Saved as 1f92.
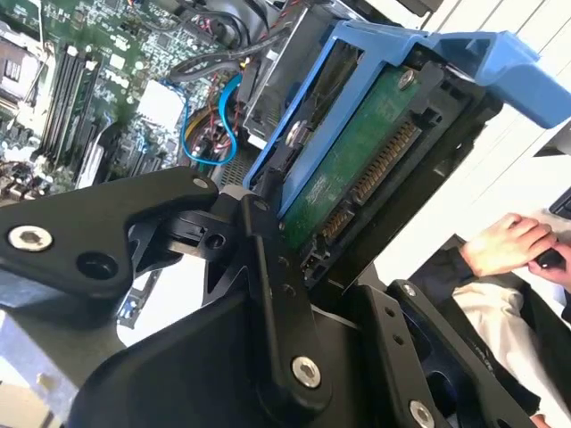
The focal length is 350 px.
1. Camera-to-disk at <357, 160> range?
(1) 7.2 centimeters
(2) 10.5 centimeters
2
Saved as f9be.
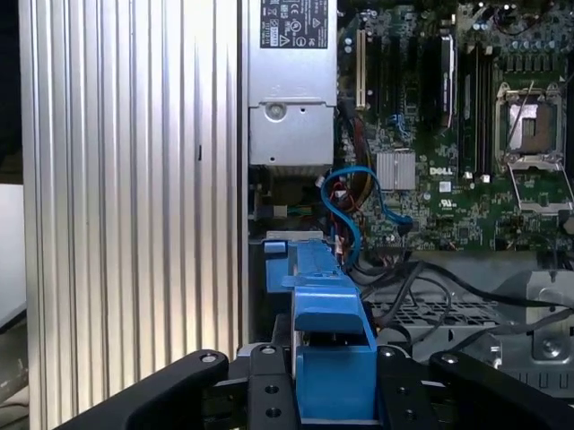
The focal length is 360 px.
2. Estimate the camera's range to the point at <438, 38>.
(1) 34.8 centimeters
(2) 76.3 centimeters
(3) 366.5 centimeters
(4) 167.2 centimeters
1
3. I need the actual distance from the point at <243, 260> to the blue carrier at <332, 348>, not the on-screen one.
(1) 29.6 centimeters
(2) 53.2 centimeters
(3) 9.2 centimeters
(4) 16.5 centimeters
4
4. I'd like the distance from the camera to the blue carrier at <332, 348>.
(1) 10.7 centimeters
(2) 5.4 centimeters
1
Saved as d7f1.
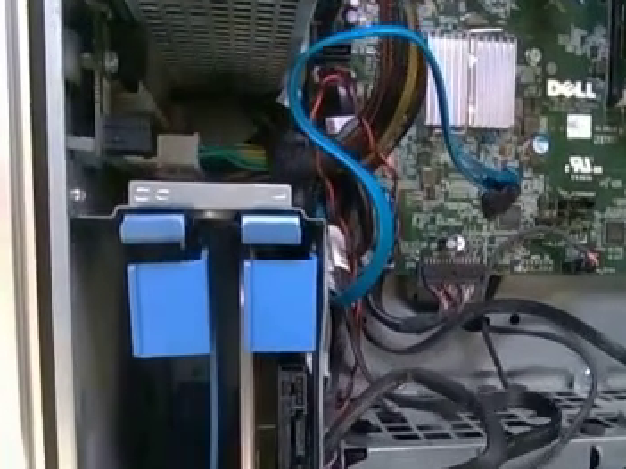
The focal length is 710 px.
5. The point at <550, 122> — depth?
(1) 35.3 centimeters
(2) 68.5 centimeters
1
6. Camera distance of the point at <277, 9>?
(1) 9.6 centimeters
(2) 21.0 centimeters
2
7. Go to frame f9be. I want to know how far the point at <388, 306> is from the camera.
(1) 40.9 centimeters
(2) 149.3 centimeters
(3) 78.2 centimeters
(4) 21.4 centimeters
1
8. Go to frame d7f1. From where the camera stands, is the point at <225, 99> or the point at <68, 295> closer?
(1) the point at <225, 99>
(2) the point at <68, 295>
2
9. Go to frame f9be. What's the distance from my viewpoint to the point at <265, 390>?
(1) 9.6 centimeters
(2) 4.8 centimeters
1
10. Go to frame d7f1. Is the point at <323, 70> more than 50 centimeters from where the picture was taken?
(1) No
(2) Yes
1
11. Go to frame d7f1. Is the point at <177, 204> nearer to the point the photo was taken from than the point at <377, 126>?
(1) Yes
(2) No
1
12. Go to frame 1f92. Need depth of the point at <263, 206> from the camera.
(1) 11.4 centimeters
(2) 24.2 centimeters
1
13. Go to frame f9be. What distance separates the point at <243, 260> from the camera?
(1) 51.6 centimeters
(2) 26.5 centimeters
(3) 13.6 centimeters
2
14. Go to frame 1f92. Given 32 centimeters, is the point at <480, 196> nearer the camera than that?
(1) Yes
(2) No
2
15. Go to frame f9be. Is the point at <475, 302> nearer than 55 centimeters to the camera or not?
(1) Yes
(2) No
1
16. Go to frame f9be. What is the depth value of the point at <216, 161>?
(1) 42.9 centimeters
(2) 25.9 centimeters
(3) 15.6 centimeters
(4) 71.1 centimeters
1
